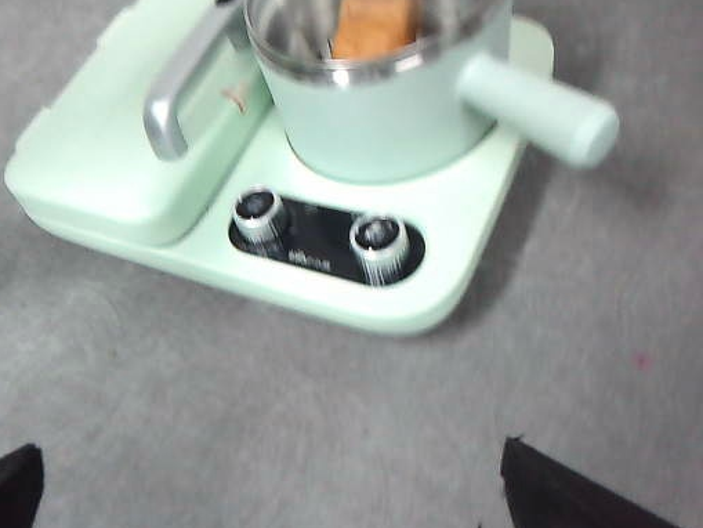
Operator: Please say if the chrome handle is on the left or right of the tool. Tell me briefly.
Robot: The chrome handle? left.
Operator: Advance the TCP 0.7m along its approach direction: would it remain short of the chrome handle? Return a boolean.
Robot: False
